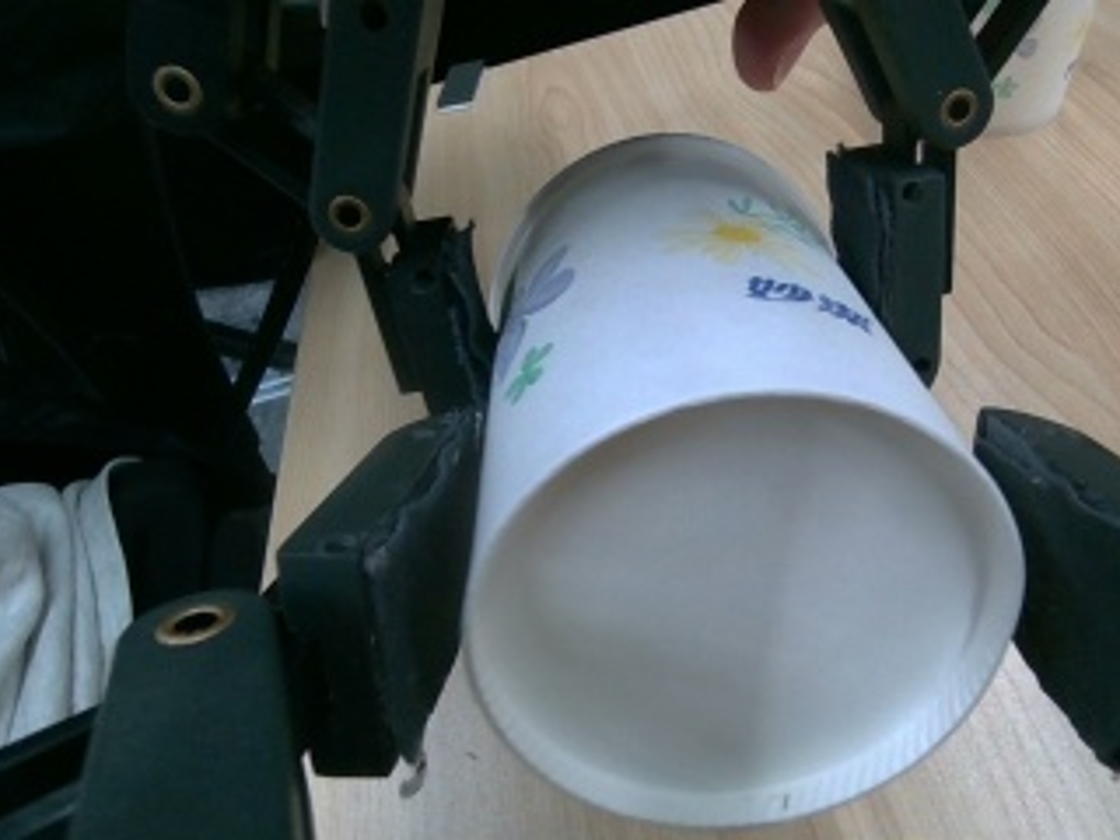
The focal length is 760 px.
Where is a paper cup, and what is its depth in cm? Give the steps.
Location: (743, 586)
Opposite edges: (466, 650), (902, 358)
Span in pixels = √((902 - 466)² + (650 - 358)²) = 525 px
Actual span ≈ 4.7 cm
Depth = focal length × actual span / span in pixels = 760 × 4.7 / 525 = 6.8 cm
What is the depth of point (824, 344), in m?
0.066
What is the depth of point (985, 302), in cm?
24.8
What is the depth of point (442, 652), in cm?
7.8
